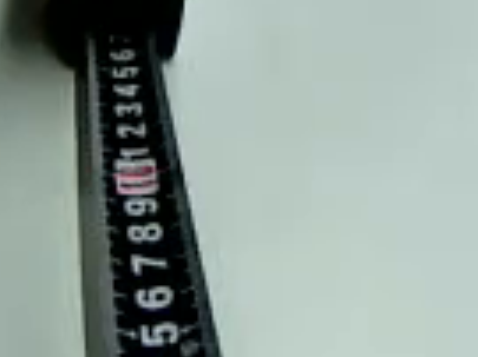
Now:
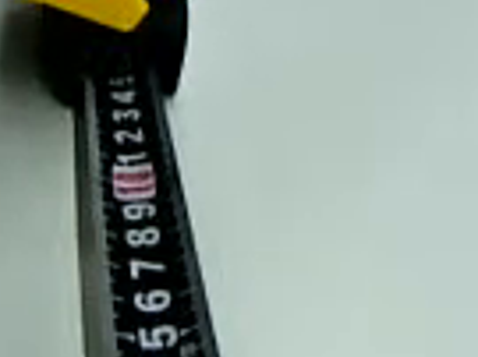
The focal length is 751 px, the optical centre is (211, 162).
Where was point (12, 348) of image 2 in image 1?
[18, 296]
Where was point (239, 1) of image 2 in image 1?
out of view
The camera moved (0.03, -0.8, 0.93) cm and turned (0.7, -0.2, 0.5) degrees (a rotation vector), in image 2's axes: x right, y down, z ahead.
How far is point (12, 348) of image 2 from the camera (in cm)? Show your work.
Same point in image 1: (18, 296)
Lens distortion: too large to triangulate
Estimated depth ≈ 16.5 cm
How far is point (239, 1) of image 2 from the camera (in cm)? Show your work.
Same point in image 1: out of view, so can't triangulate
Estimated depth ≈ 29.3 cm
